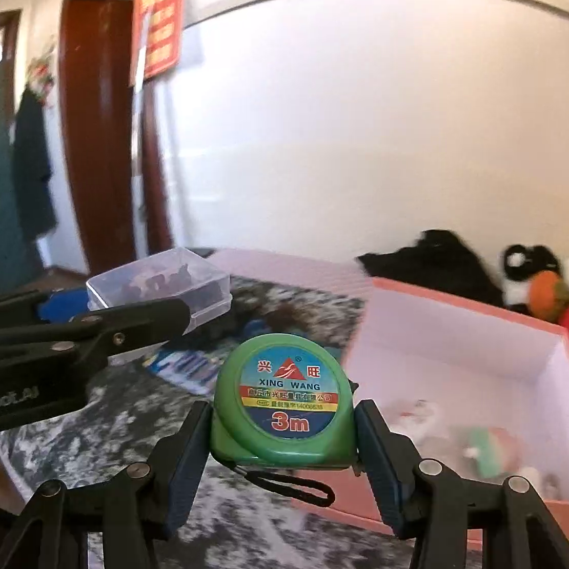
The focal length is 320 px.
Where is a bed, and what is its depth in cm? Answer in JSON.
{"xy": [240, 544], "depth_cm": 26.5}
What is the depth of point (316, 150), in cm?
77.4
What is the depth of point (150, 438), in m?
0.38
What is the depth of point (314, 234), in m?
0.91
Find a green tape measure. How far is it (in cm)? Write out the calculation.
Pixel: (284, 401)
Edges: (213, 399), (352, 403)
Size in the image = √((352 − 213)² + (403 − 399)²) = 139 px
Real size ≈ 4.7 cm
Distance = focal length × real size / size in the image = 320 × 4.7 / 139 = 10.8 cm
